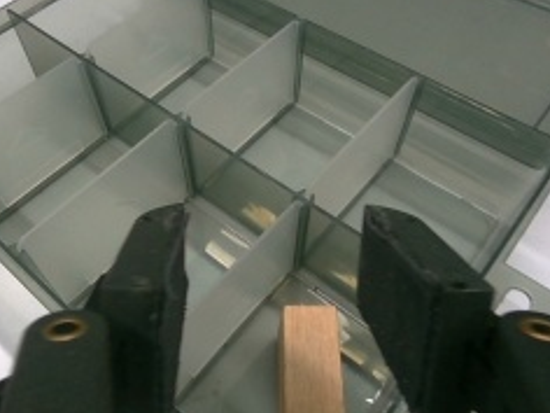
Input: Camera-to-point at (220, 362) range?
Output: Its depth is about 15 cm.
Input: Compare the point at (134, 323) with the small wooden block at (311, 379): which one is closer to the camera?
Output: That's the point at (134, 323).
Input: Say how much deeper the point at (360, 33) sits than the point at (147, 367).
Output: The gap is 18 cm.
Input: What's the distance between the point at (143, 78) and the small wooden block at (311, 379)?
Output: 14 cm
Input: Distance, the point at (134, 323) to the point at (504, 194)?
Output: approx 17 cm
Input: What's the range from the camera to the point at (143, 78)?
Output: I'd estimate 21 cm.
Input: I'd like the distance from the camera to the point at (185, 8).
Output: 20 cm or so.
